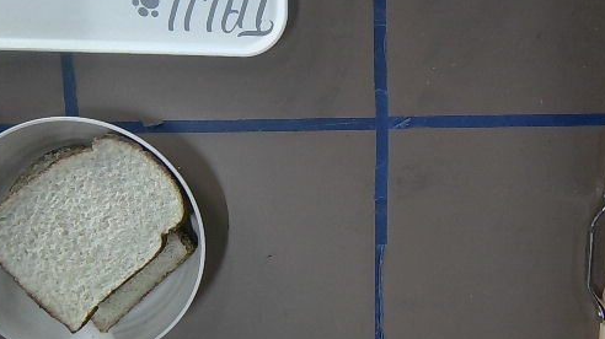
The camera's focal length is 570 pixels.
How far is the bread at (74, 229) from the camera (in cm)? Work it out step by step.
Physical size ~ 13.5 cm
Edges: (20, 283), (152, 154)
Size in pixels = sqrt((152 - 20)**2 + (283 - 154)**2) = 185 px
Depth = focal length * physical size / size in pixels = 570 * 13.5 / 185 = 41.6 cm
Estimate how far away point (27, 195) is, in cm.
42.0
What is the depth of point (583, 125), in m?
0.46
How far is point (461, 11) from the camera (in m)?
0.44
